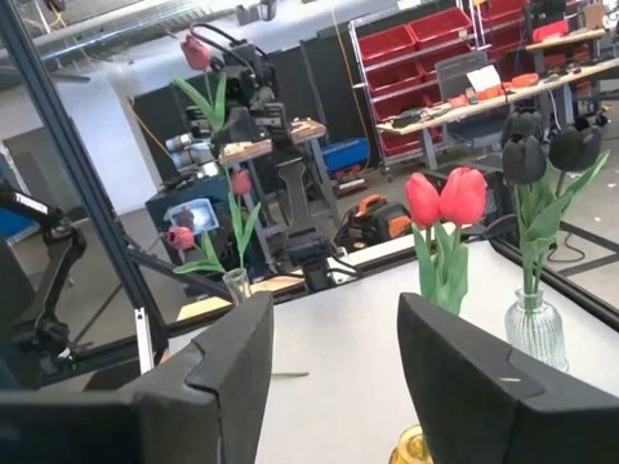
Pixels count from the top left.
What's the depth of the point at (401, 422) in this frame, in mm?
The point at (401, 422) sits about 517 millimetres away.
I'd like the distance from the camera to the point at (289, 93). (Unit: mm)
Roughly 4512 millimetres from the viewpoint.
Which one is more distant from the lens: the point at (370, 405) or the point at (200, 353)?
The point at (370, 405) is further.
Which is further off, the point at (25, 72) or the point at (606, 328)?
I'd go with the point at (25, 72).
How far is the point at (13, 115) from me, looking through this camera, in mm?
About 4711 millimetres from the camera.
